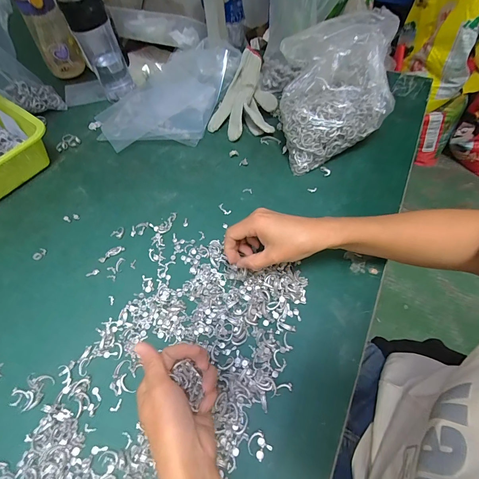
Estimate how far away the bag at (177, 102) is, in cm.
58.5
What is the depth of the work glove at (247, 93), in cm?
56.7
